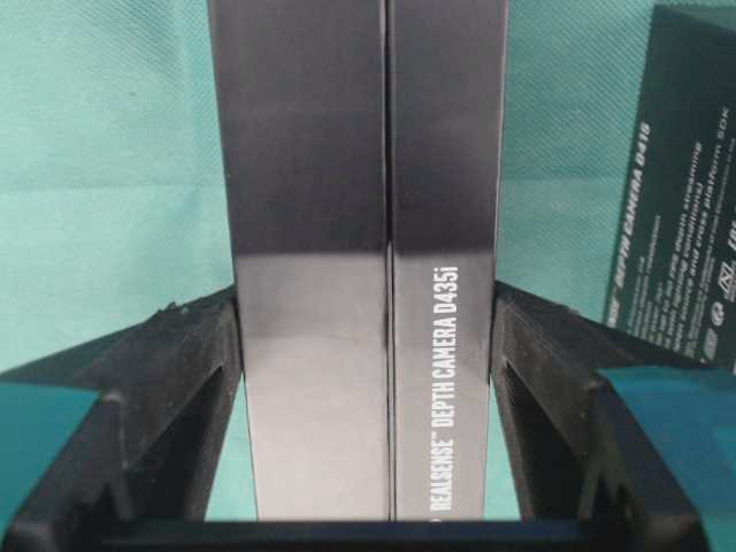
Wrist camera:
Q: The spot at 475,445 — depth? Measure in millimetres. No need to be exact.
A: 161 mm
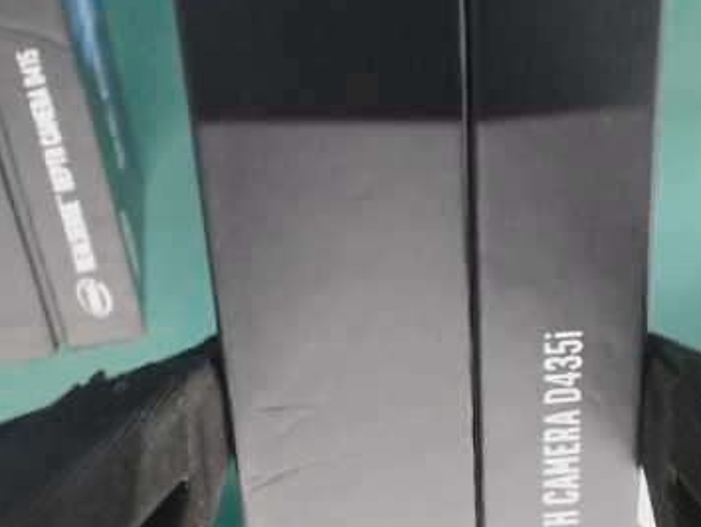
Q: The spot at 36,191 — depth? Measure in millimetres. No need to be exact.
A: 318 mm
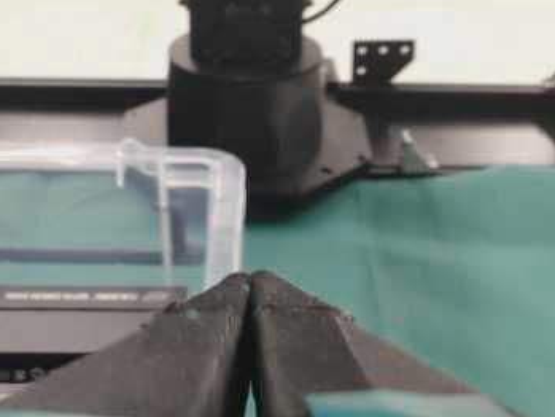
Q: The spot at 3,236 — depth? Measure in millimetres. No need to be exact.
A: 522 mm
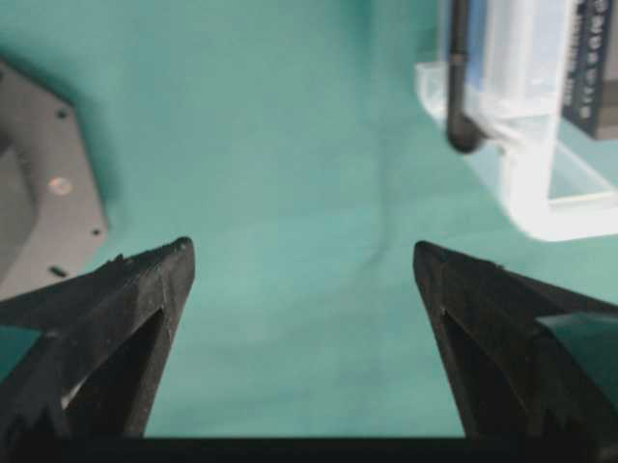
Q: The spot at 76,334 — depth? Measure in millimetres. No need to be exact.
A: 104 mm
